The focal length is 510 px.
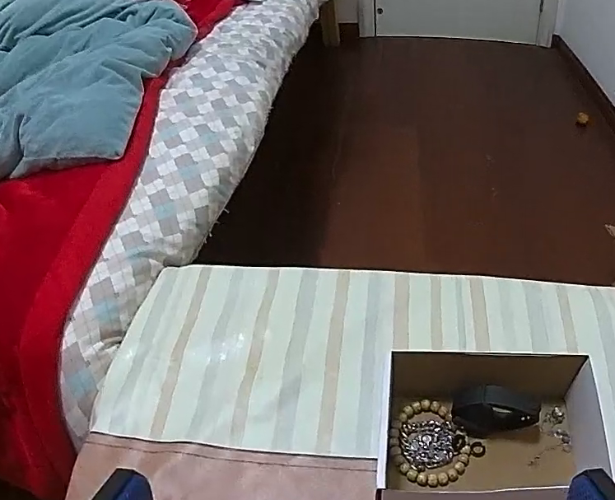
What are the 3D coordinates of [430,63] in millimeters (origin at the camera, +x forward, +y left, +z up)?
(2045, -512, 820)

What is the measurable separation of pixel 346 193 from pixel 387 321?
36.59 inches

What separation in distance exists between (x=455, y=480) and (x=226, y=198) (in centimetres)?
53.8

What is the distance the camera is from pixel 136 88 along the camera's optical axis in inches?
32.08

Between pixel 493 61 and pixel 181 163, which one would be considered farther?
pixel 493 61

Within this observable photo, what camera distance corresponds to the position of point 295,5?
1.34 metres

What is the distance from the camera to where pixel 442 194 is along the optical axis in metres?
1.37

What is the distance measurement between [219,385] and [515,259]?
926 millimetres

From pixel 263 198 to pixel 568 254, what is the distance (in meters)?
0.84

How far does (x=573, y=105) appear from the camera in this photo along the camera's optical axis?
1.74m

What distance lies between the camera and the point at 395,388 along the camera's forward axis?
0.43 m

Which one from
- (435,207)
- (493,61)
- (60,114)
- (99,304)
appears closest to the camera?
(99,304)

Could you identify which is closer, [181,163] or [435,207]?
[181,163]

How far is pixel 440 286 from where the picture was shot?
538 millimetres

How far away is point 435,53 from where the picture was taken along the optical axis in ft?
6.96

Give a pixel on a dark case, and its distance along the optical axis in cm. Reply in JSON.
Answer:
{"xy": [496, 409], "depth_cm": 39.0}

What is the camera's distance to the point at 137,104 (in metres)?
0.80

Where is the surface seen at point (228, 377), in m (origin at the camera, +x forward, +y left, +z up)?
(0.483, 0.079, -0.124)
